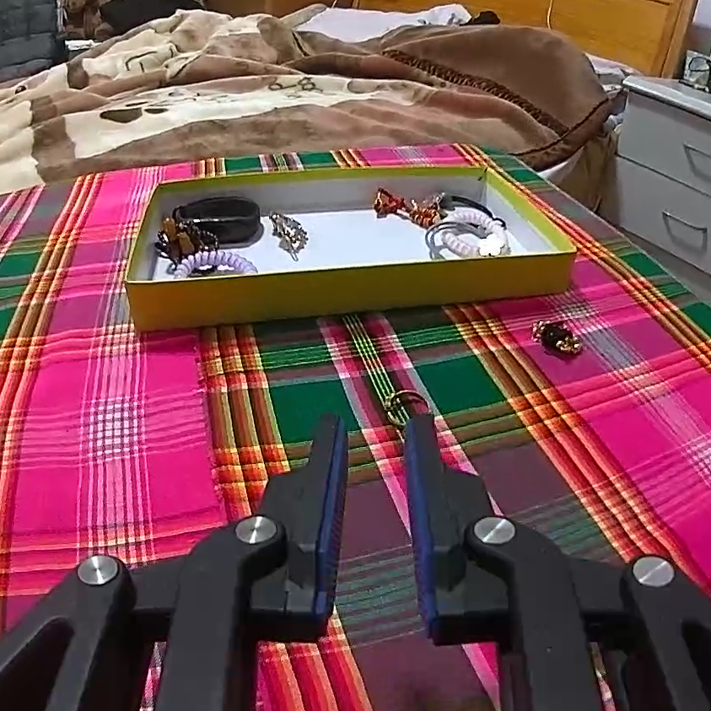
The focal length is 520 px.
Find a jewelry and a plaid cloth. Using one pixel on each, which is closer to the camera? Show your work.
Jewelry: at (210, 259), depth ≈ 32.6 cm
Plaid cloth: at (13, 434), depth ≈ 20.3 cm
Depths: 20.3 < 32.6
Closer to the camera: plaid cloth
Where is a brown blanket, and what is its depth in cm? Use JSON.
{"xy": [196, 84], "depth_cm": 106.2}
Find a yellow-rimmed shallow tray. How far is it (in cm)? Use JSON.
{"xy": [355, 248], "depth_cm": 37.3}
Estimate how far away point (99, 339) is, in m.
0.269
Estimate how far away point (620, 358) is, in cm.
28.9
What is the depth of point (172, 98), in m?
0.964
